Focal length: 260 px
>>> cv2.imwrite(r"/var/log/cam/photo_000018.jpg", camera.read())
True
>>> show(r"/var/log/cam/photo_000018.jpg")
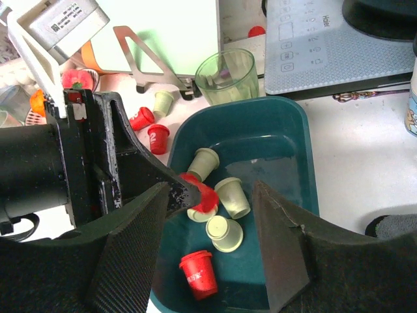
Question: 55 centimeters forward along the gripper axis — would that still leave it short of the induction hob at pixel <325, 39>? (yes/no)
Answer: No

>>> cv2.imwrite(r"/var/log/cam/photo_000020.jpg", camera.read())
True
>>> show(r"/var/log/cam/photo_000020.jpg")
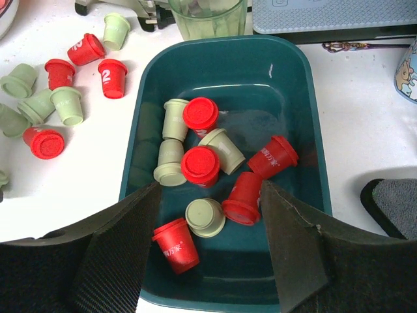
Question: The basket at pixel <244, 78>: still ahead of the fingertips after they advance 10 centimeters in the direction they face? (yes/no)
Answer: Yes

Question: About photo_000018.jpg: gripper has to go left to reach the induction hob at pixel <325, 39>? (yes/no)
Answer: No

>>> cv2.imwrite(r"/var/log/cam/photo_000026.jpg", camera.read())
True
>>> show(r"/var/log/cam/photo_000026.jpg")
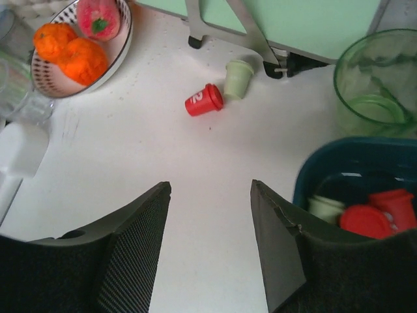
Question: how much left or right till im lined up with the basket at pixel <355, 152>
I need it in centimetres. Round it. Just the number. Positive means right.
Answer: 13

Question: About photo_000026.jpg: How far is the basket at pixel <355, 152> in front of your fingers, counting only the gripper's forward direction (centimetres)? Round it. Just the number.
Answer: 6

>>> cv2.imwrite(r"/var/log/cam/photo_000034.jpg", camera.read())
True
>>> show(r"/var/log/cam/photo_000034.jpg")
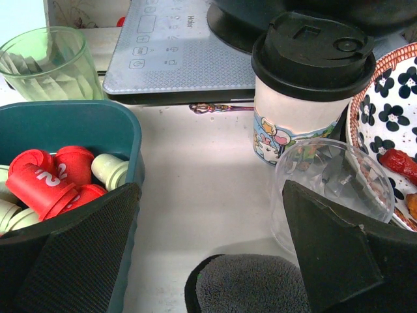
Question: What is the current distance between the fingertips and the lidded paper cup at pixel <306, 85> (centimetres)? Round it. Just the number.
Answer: 10

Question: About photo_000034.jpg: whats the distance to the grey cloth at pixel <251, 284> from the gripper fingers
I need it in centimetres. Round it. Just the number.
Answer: 7

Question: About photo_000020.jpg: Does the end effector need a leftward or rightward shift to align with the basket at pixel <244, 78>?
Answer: right

